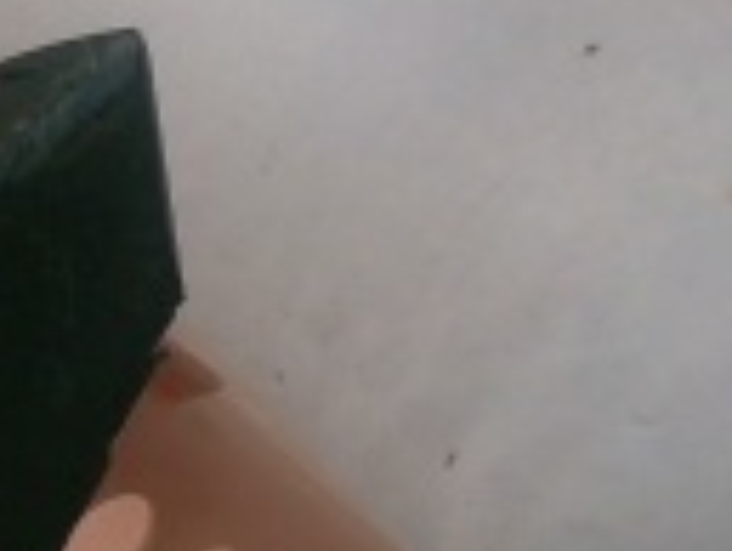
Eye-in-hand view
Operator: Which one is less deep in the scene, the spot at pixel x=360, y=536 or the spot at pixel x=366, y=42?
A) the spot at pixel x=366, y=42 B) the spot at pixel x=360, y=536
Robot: B) the spot at pixel x=360, y=536
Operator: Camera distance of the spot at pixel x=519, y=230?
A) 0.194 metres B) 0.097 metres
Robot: A) 0.194 metres
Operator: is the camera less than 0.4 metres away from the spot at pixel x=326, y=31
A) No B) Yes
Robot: B) Yes
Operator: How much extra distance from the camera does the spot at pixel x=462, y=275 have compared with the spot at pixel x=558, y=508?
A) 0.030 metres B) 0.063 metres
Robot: A) 0.030 metres
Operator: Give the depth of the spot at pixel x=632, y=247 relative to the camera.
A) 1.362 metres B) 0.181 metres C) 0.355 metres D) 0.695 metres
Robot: B) 0.181 metres
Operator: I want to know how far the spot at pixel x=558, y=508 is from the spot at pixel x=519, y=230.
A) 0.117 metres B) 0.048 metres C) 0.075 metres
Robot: B) 0.048 metres
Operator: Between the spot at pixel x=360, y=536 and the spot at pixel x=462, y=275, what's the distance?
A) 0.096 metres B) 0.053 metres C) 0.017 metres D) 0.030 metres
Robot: B) 0.053 metres
